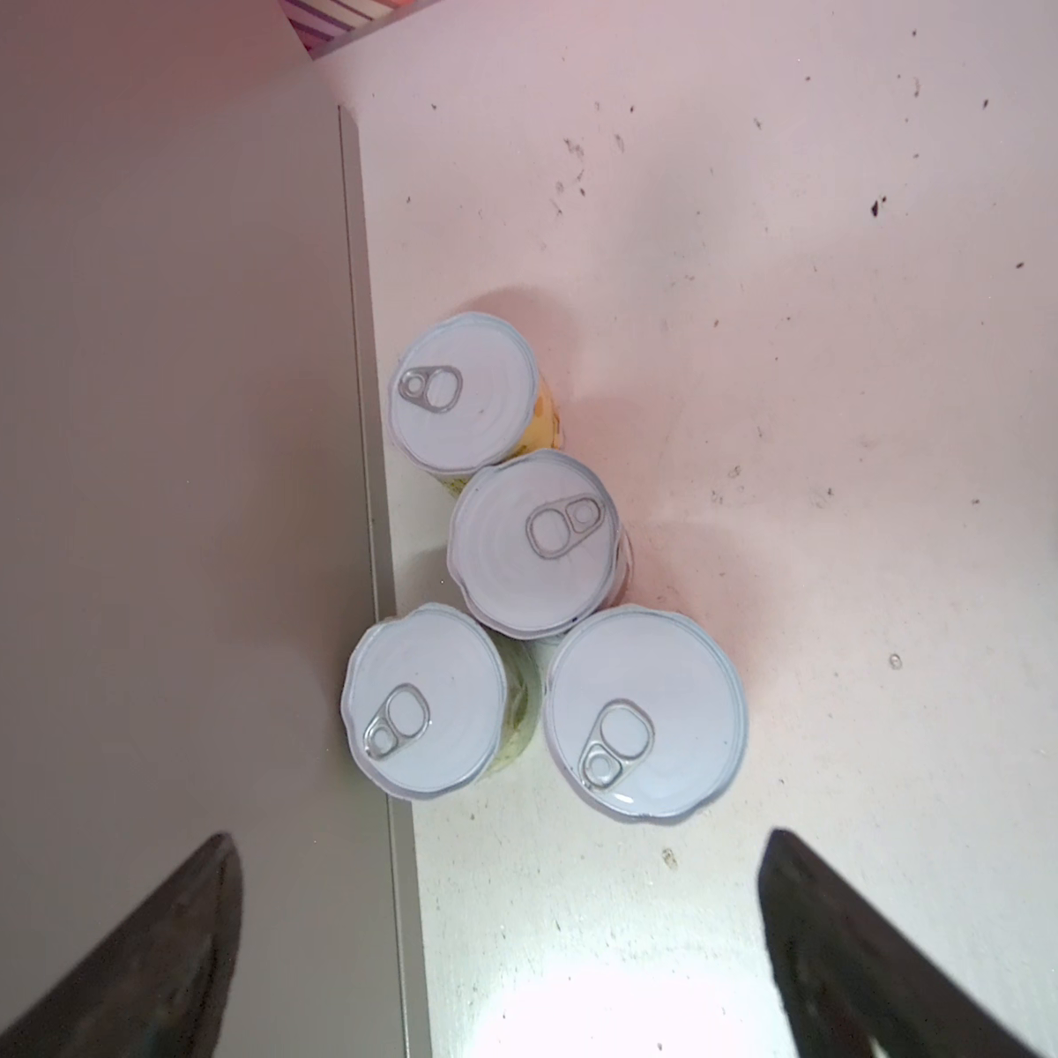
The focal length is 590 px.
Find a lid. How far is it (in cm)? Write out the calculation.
Position in the image: (644, 707)
Opposite edges: (544, 710), (745, 718)
Span in the image = √((745 - 544)² + (718 - 710)²) = 201 px
Actual span ≈ 7.3 cm
Depth = focal length · actual span / span in the image = 590 · 7.3 / 201 = 21.4 cm
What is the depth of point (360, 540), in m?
0.313
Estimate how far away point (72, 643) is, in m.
0.159
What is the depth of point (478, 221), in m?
0.367
